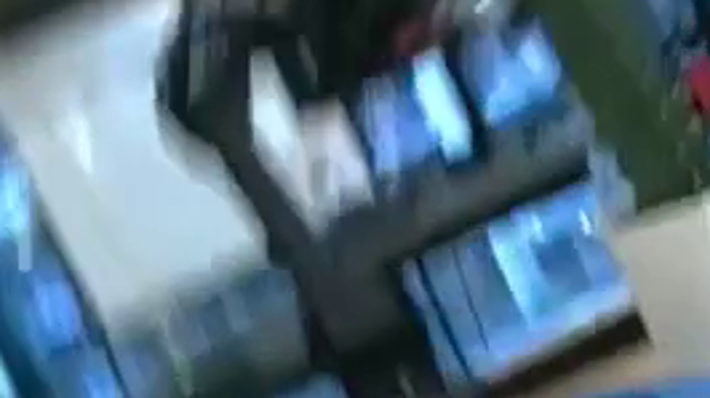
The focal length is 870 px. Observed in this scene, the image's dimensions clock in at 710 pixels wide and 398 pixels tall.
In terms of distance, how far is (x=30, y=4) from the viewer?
3021mm

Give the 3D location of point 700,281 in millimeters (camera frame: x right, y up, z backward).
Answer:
(239, -58, -597)

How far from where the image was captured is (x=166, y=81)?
31.50 inches

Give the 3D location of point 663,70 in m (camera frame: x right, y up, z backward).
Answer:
(0.215, 0.088, -0.615)

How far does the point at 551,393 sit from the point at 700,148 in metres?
0.255

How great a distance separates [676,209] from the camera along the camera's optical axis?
0.590m

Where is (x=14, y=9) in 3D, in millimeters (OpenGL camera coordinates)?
(-1156, 637, -3012)

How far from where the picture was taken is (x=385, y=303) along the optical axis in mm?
752

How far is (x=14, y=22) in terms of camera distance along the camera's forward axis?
3018mm

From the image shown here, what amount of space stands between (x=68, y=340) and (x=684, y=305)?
3240 mm

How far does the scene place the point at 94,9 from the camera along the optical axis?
10.544 ft

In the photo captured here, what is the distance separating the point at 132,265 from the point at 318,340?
9.534ft

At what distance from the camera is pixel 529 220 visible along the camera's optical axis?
1210mm

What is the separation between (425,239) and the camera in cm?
117.1

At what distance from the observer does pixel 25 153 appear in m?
3.466

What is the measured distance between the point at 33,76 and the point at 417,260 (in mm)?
2702
